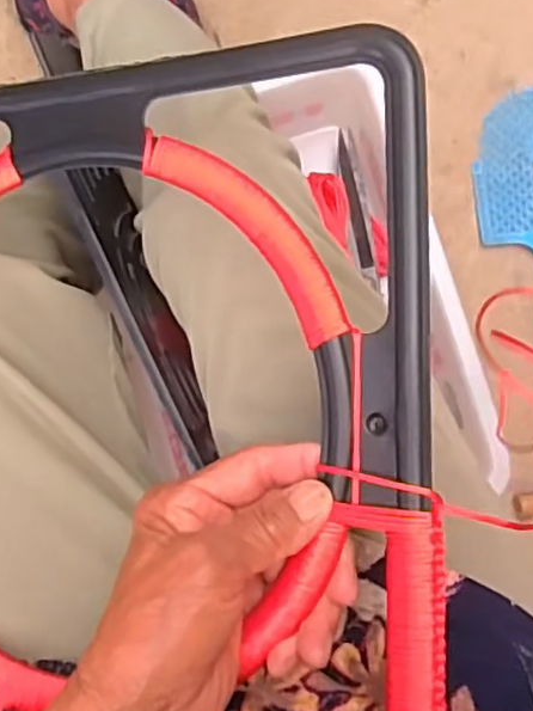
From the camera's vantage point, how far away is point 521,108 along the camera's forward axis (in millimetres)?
721

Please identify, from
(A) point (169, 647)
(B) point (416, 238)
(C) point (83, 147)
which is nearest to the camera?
(A) point (169, 647)

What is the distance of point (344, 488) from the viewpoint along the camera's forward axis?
295 millimetres

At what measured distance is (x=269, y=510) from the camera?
0.283m

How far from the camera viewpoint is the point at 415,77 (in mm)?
293

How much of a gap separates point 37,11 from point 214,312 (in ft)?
1.382

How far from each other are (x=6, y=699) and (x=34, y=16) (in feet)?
1.874

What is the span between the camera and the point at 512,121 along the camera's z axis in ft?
2.360

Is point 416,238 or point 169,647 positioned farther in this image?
point 416,238

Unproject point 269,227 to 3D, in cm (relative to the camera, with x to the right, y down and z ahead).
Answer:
(0.1, -5.4, 30.9)

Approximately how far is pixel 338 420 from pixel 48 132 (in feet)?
0.650

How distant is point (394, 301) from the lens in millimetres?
291

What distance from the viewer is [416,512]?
28.4 cm

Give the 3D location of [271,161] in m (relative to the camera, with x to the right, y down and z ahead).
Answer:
(0.003, -0.107, 0.404)

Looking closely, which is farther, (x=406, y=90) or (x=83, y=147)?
(x=83, y=147)

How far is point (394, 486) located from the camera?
0.286 metres

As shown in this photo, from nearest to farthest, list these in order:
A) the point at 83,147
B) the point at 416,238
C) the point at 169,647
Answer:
the point at 169,647, the point at 416,238, the point at 83,147

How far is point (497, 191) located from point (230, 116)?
1.256 ft

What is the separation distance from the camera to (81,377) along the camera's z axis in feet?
1.408

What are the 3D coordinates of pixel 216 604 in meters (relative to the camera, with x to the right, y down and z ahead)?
(-0.018, 0.088, 0.257)

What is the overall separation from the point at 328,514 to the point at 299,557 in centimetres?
2.6

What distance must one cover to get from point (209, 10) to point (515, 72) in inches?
12.22
